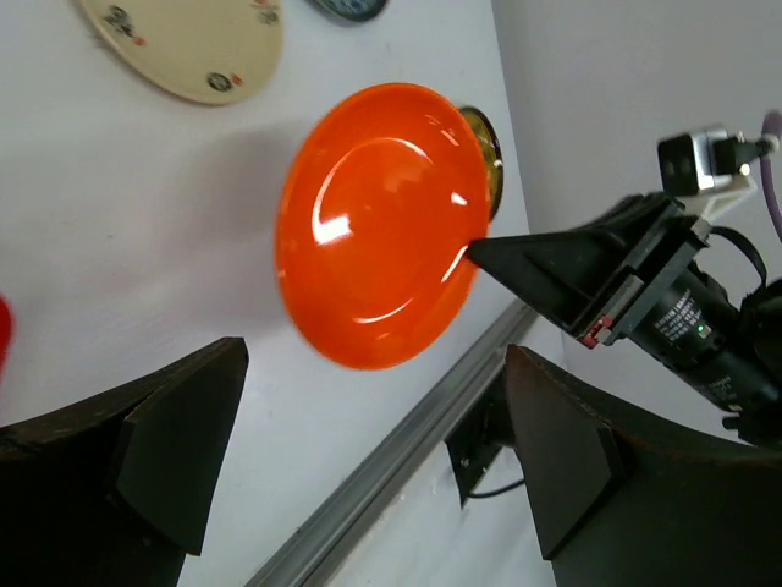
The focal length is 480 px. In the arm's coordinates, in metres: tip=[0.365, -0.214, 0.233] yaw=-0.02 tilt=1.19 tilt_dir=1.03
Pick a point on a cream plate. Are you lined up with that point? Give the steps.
Cream plate: at (210, 51)
Going straight down, the gripper lands at: (99, 334)
Offset right in the picture: about 0.060 m
Offset up in the picture: about 0.197 m
Picture right, in the arm's axes = (cos(yaw), sin(yaw)) = (cos(-0.02), sin(-0.02)) = (1.000, -0.020)
Picture up, in the arm's axes = (-sin(yaw), cos(yaw)) = (0.020, 1.000)
Move = offset right * picture right + offset up * picture up = 0.060 * (1.000, -0.020) + 0.197 * (0.020, 1.000) = (0.064, 0.196) m
Goal = tip + move = (0.365, -0.214) + (0.064, 0.196) = (0.429, -0.018) m
Length of the move = sqrt(0.064^2 + 0.196^2) = 0.206 m
Lined up (within 0.02 m)? 0.206 >= 0.02, so no
